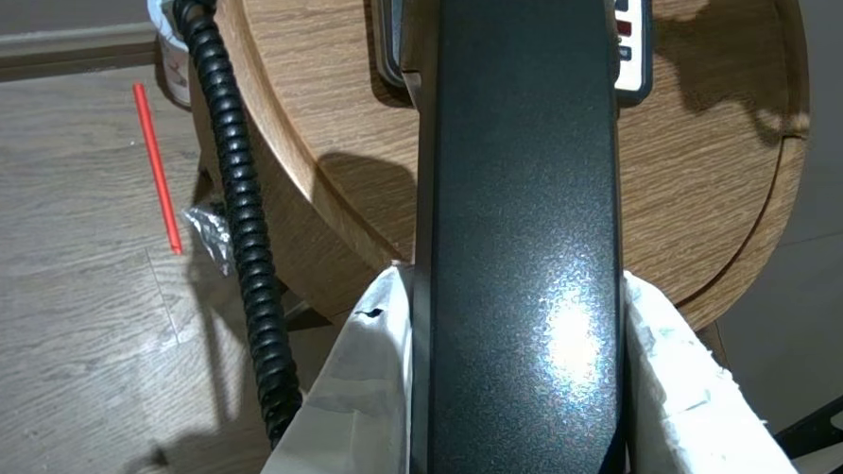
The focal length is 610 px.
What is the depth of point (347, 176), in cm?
30.9
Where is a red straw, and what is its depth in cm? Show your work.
Position in the image: (140, 91)
Opposite edges: (137, 83), (177, 254)
Apparent size = √((177 - 137)² + (254 - 83)²) = 176 px
Actual size ≈ 24.0 cm
Distance from the camera = focal length × actual size / apparent size = 610 × 24.0 / 176 = 83.2 cm
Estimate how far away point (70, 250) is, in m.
0.77
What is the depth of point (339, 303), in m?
0.37
